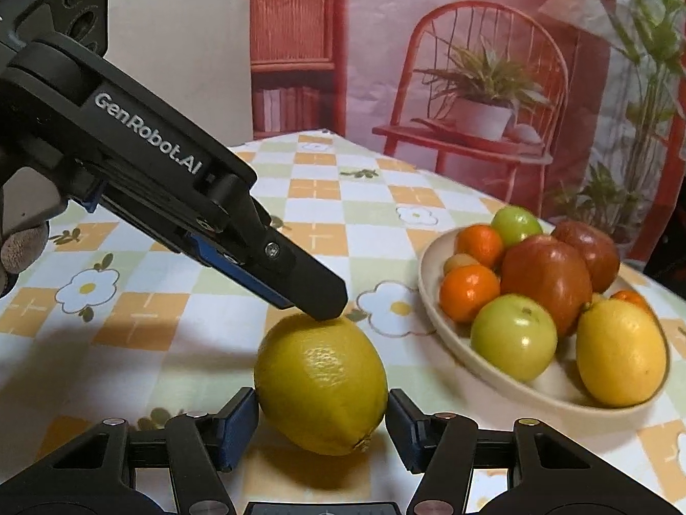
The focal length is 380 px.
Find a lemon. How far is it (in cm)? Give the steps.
Pixel: (321, 386)
Edges: (254, 378), (387, 391)
Apparent size = √((387 − 254)² + (391 − 378)²) = 134 px
True size ≈ 4.5 cm
Distance = focal length × true size / apparent size = 380 × 4.5 / 134 = 12.8 cm
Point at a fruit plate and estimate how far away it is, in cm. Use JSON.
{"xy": [559, 388], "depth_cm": 18.6}
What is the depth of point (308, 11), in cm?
61.8
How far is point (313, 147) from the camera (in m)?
0.526
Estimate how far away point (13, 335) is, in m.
0.208
